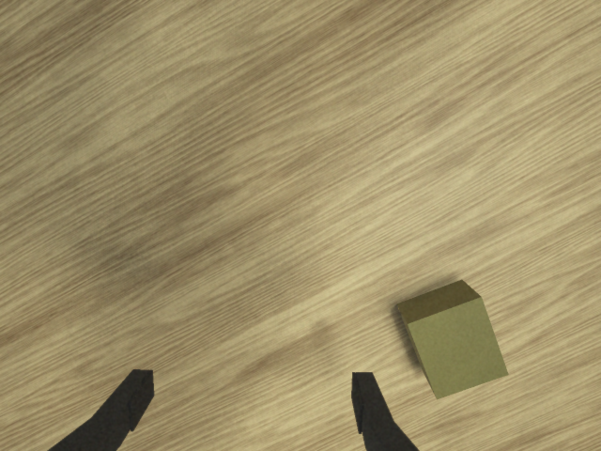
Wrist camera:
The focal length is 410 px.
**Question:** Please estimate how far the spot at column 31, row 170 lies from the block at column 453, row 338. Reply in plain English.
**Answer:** The vector from the spot at column 31, row 170 to the block at column 453, row 338 has a length of 245 millimeters.

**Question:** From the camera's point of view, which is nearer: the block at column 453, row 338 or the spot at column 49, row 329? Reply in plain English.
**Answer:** Of the two, the block at column 453, row 338 and the spot at column 49, row 329, the one nearest the camera is the block at column 453, row 338.

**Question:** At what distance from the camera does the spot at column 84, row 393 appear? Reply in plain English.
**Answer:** The distance from the camera to the spot at column 84, row 393 is 253 millimeters.

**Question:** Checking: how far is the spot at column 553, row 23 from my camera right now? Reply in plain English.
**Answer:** The spot at column 553, row 23 lies at roughly 206 millimeters from the camera.

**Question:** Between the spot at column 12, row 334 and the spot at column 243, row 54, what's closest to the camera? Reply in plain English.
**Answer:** Looking at the spot at column 12, row 334 and the spot at column 243, row 54, what sits nearer the lens is the spot at column 243, row 54.

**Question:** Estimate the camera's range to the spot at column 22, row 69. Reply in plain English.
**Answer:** Measured from the camera, the spot at column 22, row 69 is 216 millimeters away.

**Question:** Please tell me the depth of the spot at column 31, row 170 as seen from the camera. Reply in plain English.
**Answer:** The camera sees the spot at column 31, row 170 at a depth of 226 millimeters.

